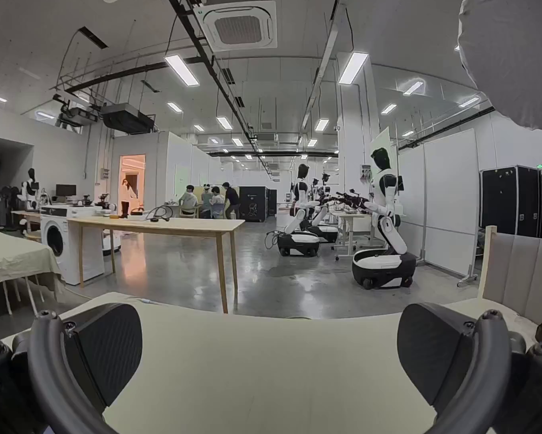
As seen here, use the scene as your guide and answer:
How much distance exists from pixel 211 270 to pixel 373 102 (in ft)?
18.979

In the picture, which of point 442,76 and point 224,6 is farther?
point 442,76

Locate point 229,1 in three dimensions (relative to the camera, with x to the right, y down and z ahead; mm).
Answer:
(-508, -2571, 1855)

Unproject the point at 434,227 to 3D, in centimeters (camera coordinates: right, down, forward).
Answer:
(226.6, 20.2, 264.6)

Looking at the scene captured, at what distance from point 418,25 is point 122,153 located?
31.202 ft

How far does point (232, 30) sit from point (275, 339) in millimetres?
3404

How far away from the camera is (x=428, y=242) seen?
2.758m

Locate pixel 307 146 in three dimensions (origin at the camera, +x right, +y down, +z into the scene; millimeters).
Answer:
(1474, -2775, 8631)

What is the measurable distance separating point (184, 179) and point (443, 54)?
922.6 centimetres

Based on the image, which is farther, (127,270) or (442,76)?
(442,76)

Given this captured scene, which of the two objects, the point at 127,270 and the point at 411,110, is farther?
the point at 411,110

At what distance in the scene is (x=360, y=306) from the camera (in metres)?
1.916

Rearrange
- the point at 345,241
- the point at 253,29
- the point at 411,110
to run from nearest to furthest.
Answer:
the point at 253,29
the point at 345,241
the point at 411,110

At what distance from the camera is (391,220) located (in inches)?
90.12

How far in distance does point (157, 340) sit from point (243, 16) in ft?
10.709

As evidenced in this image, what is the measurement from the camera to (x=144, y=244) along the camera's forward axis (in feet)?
14.128

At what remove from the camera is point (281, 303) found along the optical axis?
2.106 m

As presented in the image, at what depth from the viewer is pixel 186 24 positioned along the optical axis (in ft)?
8.032

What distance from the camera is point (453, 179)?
2.192 m

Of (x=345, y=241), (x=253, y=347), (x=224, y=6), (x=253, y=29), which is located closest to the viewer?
(x=253, y=347)

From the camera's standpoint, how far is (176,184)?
6.963m

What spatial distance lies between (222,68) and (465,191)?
711.2cm

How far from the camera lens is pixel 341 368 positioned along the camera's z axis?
585mm
